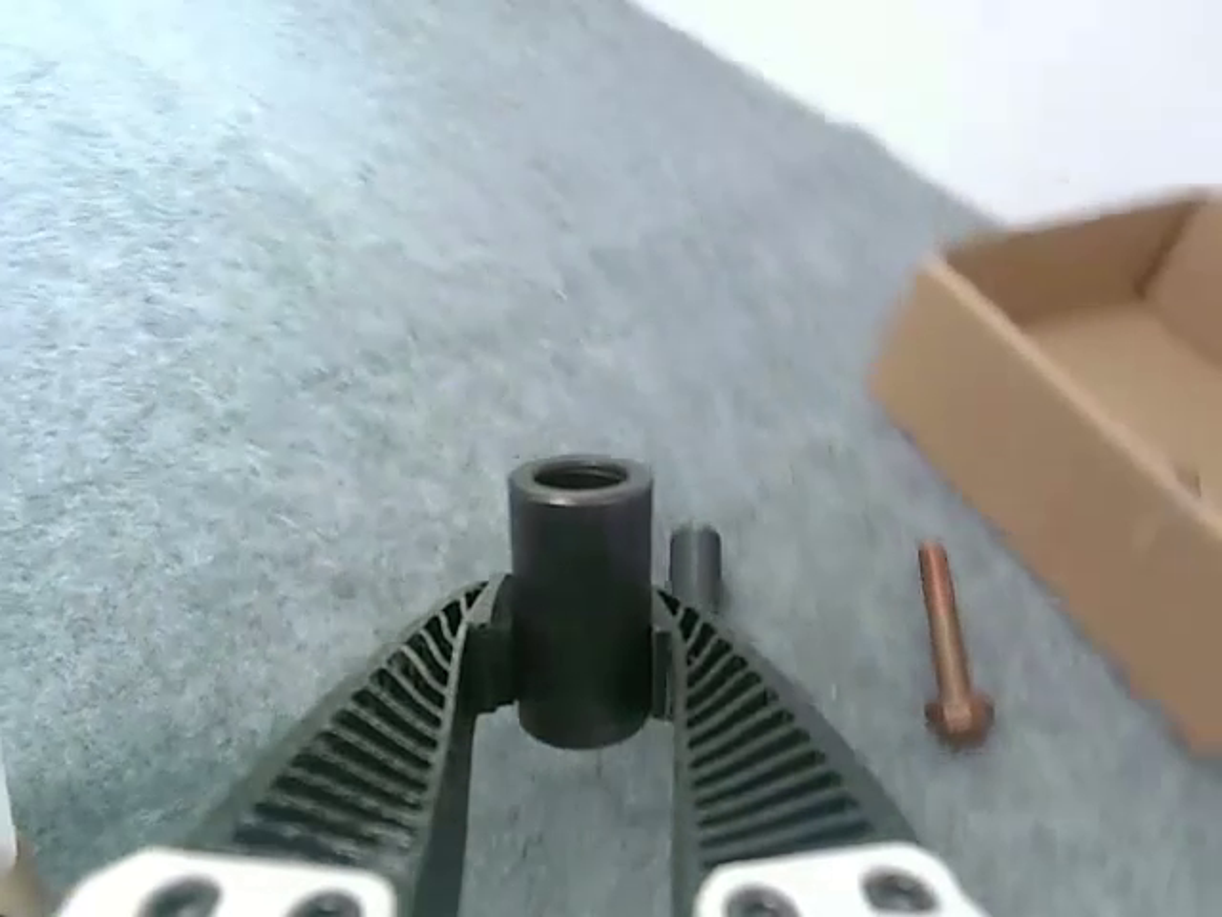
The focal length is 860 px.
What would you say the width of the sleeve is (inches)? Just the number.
0.8
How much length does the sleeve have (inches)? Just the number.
1.7
